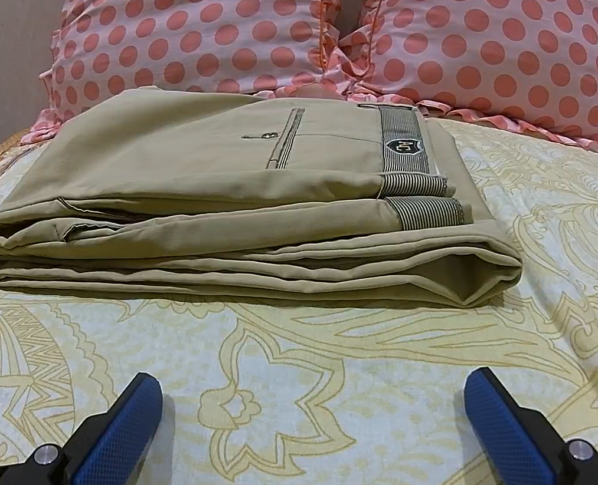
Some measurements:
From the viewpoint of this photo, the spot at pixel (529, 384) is 0.106 m away.
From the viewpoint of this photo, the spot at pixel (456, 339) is 0.127 m away.
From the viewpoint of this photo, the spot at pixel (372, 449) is 0.095 m away.
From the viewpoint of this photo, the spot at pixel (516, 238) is 0.176 m away.
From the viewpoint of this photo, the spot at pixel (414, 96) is 0.385 m away.
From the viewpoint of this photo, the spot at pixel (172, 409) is 0.108 m away.
